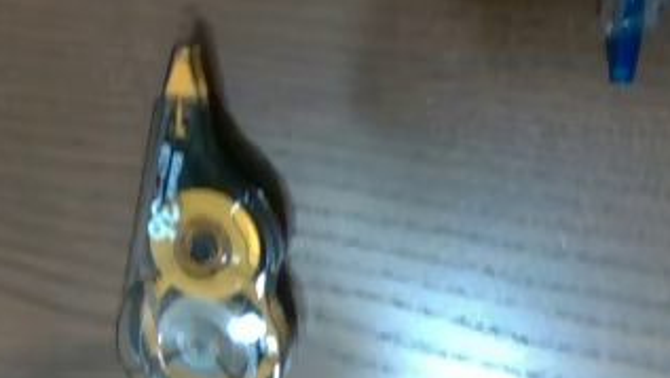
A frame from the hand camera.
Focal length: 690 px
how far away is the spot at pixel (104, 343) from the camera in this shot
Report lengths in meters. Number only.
0.198
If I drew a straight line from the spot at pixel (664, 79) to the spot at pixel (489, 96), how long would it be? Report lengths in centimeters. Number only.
3.6
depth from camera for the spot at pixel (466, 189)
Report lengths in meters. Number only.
0.165
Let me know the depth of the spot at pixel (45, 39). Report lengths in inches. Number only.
6.9
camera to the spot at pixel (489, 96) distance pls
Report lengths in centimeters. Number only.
15.8
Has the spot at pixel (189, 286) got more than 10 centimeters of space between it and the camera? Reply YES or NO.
YES
